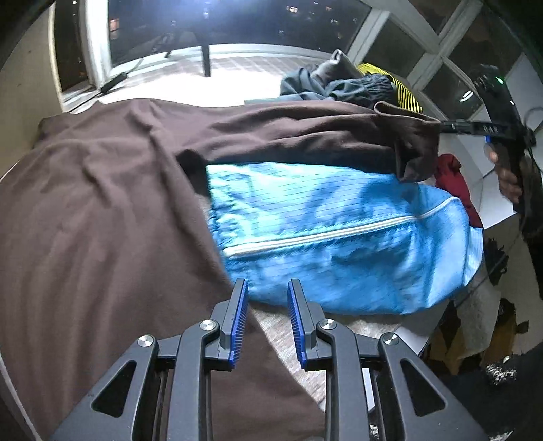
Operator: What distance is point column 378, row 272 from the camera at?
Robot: about 8.4 inches
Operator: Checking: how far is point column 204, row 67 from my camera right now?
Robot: about 13.8 inches
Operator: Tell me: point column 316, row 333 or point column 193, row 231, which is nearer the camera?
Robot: point column 316, row 333
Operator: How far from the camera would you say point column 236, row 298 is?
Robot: about 3.8 inches
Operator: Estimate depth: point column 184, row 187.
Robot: about 7.9 inches
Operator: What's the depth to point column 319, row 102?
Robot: about 9.6 inches
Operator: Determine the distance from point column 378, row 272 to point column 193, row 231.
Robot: about 8.0 inches
